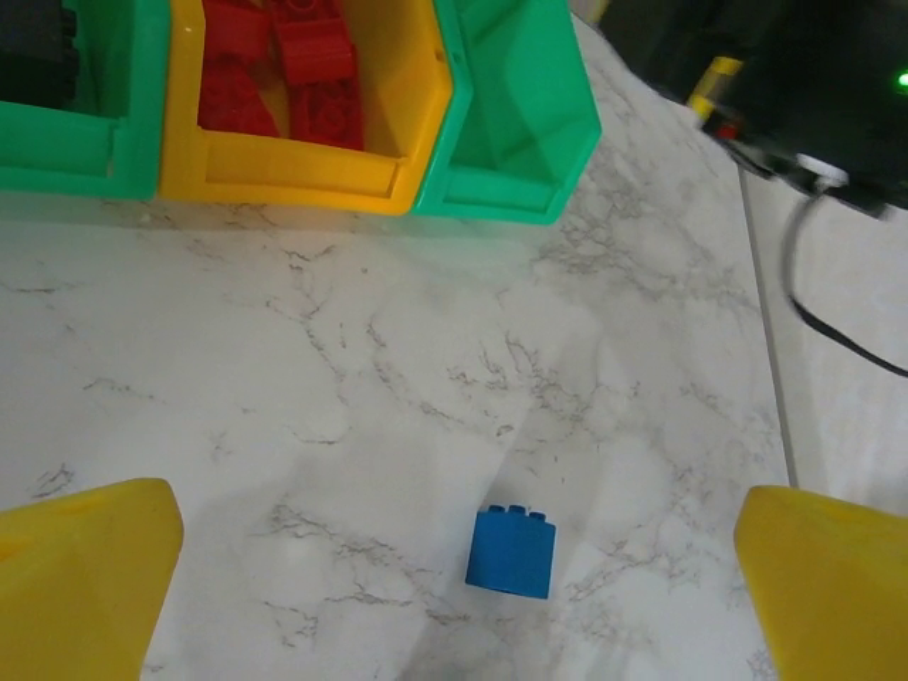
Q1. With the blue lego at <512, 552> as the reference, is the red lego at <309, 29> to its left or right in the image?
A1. Left.

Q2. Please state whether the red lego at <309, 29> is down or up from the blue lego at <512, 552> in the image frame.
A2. Up.

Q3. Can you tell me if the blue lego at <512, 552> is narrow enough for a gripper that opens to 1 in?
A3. No.

